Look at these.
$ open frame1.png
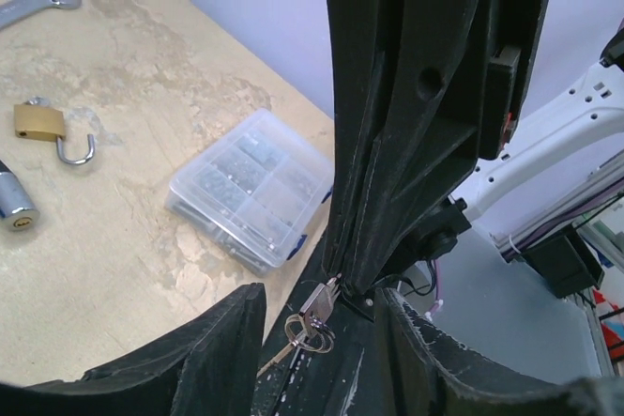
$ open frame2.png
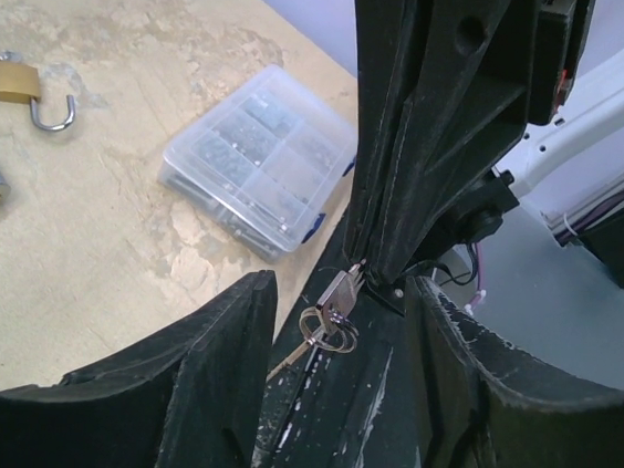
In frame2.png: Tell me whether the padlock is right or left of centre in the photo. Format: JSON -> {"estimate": "left"}
